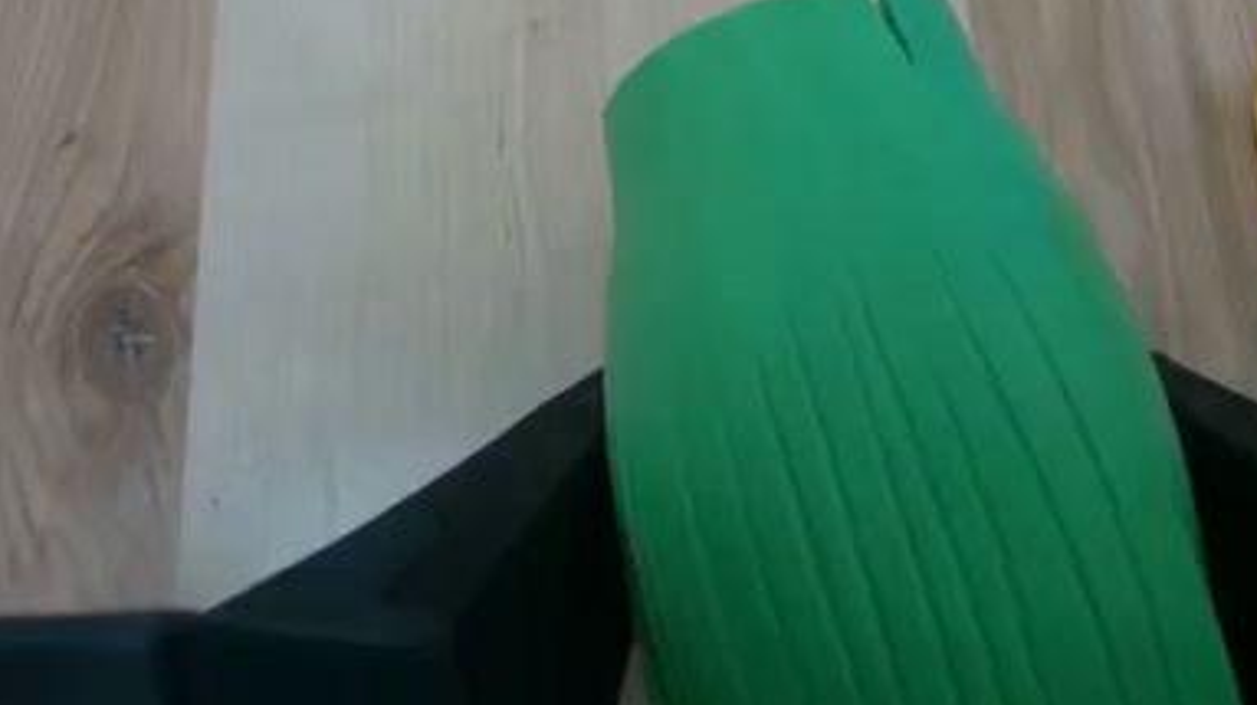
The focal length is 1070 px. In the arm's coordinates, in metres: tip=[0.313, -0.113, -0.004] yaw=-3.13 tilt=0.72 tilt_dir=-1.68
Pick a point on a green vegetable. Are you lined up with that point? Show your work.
Green vegetable: at (910, 437)
Where the gripper would land if lowered vertically: (883, 407)
Error right in the image ≈ -0.005 m, after correcting for the viewing angle (in raw pixels, the point is right of the landing spot)
Error up in the image ≈ -0.010 m
Image right, in the arm's axes = (cos(yaw), sin(yaw)) = (cos(-3.13), sin(-3.13)) = (-1.000, -0.012)
Image up, in the arm's axes = (-sin(yaw), cos(yaw)) = (0.012, -1.000)
Move = error right × image right + error up × image up = -0.005 × (-1.000, -0.012) + (-0.010) × (0.012, -1.000) = (0.005, 0.010) m
Goal = tip + move = (0.313, -0.113) + (0.005, 0.010) = (0.318, -0.103) m
Distance to move = √(0.005² + 0.010²) = 0.011 m
Lined up (within 0.02 m)? 0.011 < 0.02, so yes
